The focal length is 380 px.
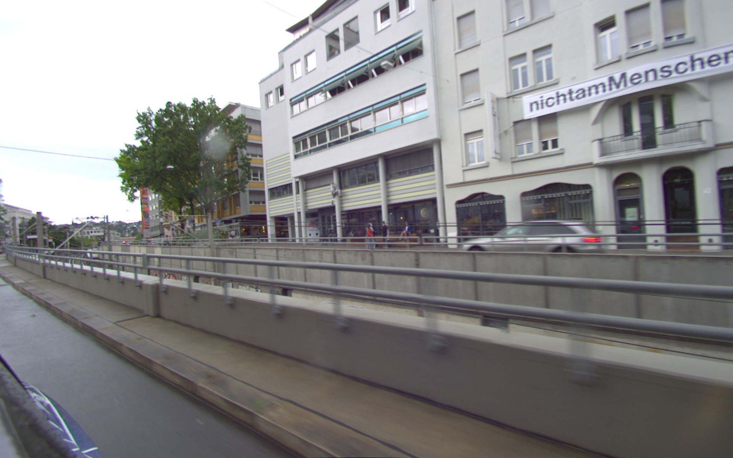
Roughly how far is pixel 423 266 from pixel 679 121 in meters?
13.7

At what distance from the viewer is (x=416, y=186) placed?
25814 millimetres

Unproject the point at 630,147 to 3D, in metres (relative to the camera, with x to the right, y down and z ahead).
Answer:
(12.47, -3.59, 17.60)

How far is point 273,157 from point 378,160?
15.8 m

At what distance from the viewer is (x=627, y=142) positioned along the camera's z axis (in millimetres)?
17703

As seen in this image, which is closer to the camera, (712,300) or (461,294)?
(712,300)

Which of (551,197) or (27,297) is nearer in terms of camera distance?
(27,297)

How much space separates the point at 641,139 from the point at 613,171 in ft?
5.94

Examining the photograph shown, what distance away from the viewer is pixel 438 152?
79.7 ft

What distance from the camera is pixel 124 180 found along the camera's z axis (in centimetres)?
5574

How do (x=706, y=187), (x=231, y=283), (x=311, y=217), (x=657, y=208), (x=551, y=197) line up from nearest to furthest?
(x=706, y=187) → (x=657, y=208) → (x=551, y=197) → (x=231, y=283) → (x=311, y=217)

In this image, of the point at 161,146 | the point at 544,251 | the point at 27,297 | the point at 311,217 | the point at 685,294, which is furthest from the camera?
the point at 161,146

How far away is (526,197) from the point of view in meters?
20.5

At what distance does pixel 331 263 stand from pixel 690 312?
1091 centimetres

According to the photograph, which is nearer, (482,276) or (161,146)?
(482,276)

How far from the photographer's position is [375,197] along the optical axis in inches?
1124

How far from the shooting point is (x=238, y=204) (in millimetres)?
56111

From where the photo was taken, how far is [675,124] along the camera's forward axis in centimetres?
1669

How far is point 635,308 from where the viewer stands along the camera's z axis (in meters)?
8.73

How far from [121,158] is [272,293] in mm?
49863

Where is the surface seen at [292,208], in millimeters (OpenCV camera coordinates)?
(-6698, -1849, 37257)

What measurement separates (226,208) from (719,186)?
5688cm

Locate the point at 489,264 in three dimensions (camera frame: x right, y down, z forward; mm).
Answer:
(3694, 1034, 10917)
